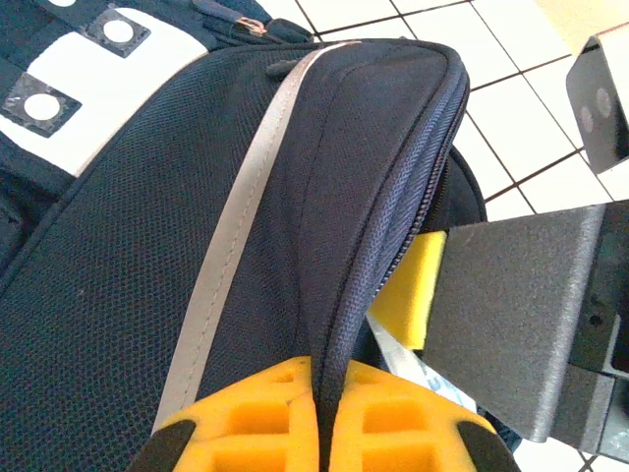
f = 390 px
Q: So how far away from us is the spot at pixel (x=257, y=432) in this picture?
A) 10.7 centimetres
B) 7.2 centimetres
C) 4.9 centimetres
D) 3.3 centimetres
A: B
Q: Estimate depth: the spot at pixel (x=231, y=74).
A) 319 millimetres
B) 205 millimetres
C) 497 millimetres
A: B
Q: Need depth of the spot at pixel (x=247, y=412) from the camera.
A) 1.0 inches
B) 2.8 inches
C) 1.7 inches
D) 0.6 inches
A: B
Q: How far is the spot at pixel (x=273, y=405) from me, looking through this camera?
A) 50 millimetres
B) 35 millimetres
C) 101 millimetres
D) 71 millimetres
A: D
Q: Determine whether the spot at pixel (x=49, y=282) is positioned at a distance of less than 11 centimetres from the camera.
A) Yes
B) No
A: B
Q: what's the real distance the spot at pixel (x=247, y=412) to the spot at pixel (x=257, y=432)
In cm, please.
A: 0.5 centimetres
